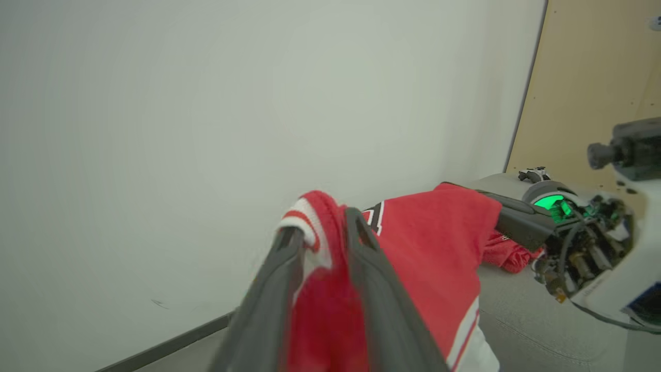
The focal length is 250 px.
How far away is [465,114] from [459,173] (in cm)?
33.4

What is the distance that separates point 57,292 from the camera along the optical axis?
0.536m

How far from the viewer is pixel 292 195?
0.814m

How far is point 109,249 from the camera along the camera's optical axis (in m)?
0.575

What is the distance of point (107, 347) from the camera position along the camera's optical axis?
631 millimetres

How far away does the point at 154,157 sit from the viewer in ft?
1.895

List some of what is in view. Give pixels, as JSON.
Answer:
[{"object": "green light", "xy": [550, 201]}, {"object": "tan panel", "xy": [594, 77]}]

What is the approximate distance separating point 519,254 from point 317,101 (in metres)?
0.649

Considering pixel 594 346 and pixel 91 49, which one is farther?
pixel 91 49

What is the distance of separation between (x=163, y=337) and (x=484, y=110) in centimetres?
175.6

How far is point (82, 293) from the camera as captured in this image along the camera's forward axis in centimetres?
56.7

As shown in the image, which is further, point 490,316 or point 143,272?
point 143,272

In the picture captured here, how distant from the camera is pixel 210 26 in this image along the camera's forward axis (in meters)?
0.550

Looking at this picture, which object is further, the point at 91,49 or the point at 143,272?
the point at 143,272

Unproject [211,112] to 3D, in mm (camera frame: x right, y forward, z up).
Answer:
(-293, 615, 213)

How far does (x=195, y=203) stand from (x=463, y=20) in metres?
1.247

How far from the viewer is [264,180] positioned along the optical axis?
2.477 feet

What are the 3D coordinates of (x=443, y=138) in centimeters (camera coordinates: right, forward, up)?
(55.8, 122.6, 29.6)
